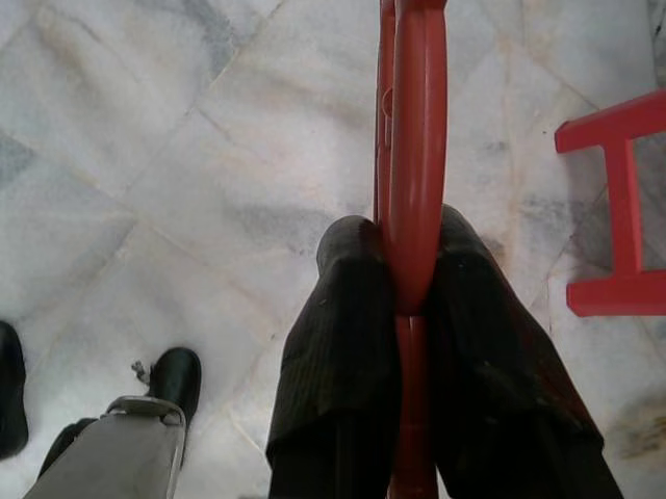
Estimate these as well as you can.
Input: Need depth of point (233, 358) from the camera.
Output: Estimated at 0.628 meters.
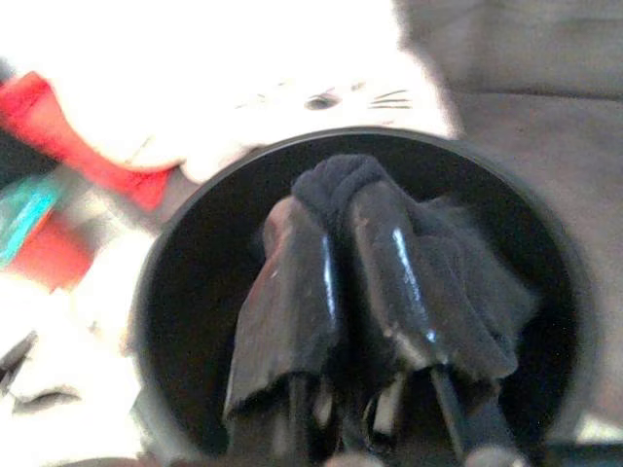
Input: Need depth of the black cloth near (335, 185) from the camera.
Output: Estimated at 0.085 meters.
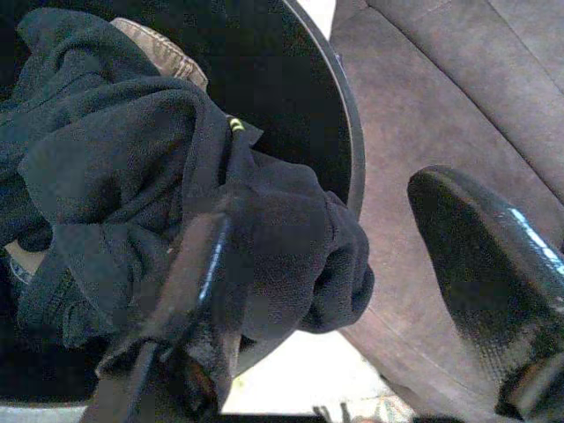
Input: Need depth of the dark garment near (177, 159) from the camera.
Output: Estimated at 0.161 meters.
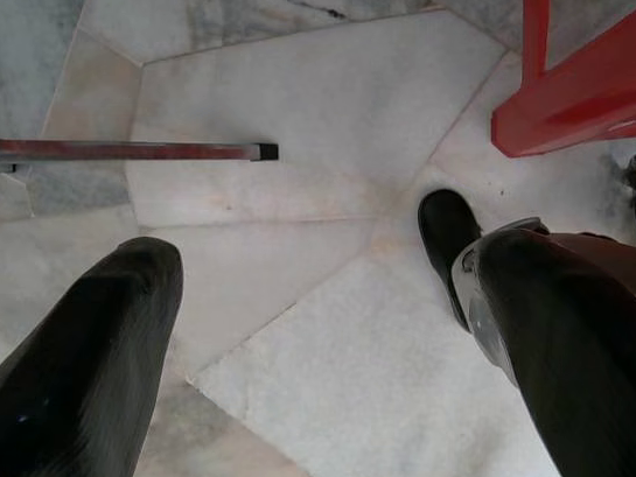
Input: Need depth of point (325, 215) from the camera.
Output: Estimated at 0.633 meters.
